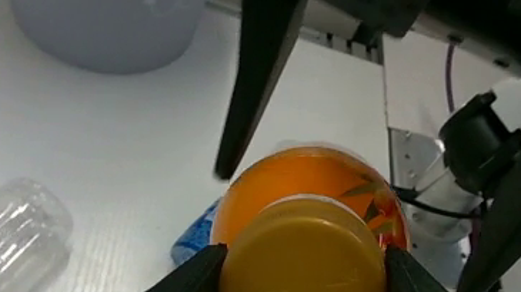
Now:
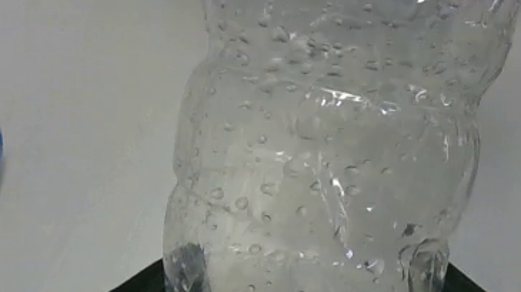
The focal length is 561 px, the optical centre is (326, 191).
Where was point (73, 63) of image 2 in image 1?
out of view
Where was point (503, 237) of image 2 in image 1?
hidden
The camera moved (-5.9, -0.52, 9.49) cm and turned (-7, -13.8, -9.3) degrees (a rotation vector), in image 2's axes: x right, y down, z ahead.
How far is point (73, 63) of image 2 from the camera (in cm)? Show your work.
In image 1: out of view, so can't triangulate
Depth: about 39.6 cm
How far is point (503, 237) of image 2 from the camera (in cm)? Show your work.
In image 1: hidden, so can't triangulate
Depth: about 42.7 cm
